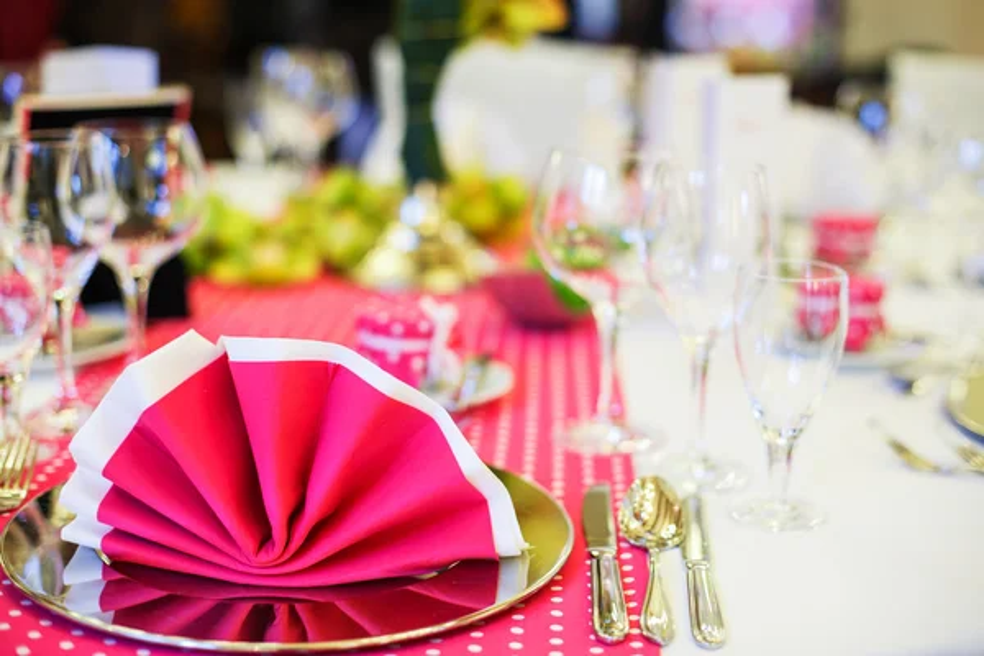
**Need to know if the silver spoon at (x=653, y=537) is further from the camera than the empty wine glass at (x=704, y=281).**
no

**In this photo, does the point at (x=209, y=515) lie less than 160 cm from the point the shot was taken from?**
yes

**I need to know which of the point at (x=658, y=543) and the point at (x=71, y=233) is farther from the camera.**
the point at (x=71, y=233)

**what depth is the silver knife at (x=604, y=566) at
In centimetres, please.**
~97.5 cm

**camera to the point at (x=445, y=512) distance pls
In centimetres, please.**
~97.8 cm

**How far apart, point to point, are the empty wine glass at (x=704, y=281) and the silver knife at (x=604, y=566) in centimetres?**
~27.7 cm

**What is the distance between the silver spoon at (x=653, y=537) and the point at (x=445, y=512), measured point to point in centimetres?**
~13.0 cm

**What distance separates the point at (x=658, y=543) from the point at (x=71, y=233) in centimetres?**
~49.5 cm

